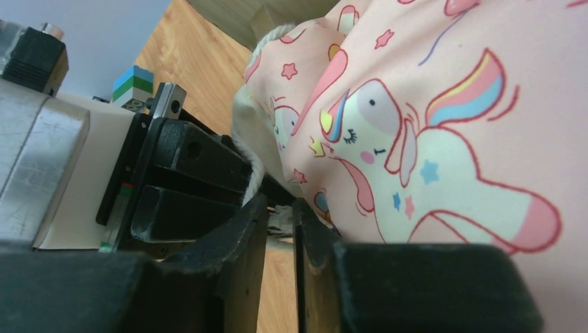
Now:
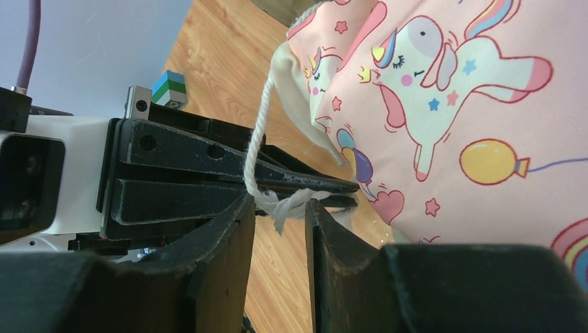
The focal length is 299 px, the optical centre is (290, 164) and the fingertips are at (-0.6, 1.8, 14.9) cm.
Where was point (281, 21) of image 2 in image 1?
[243, 43]
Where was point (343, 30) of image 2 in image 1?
[292, 74]
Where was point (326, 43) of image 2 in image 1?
[277, 91]
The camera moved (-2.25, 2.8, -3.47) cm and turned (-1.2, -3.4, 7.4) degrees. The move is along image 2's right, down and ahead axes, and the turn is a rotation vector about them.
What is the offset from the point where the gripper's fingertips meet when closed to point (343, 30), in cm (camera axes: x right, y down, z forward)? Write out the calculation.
Same point in image 1: (292, 74)
Lens distortion: small
Corrected for the turn = (292, 74) rotated by (1.2, 3.4, -7.4) degrees = (298, 66)
Parallax in x = 298 − 343 = -45 px
Pixels from centre = 298 − 290 = 8 px
Depth = (focal length × move right − pixels from centre × move ahead) ÷ parallax = (299 × (-2.25) − 8 × (-3.47)) ÷ (-45) = (-672.75 − (-27.76)) ÷ (-45) = -644.99 ÷ (-45) = 14.3 cm
Right of the camera = (x − centre x) × depth ÷ focal length = (343 − 290) × 14.3 ÷ 299 = 2.5 cm
Down from the camera = (y − centre y) × depth ÷ focal length = (30 − 164) × 14.3 ÷ 299 = -6.4 cm
From the fingertips = (right, down, depth) − fingertips = (2.5, -6.4, 14.3) − (-0.6, 1.8, 14.9) = (3.1, -8.2, -0.6) cm
Would closing now pinch that exact spot? no
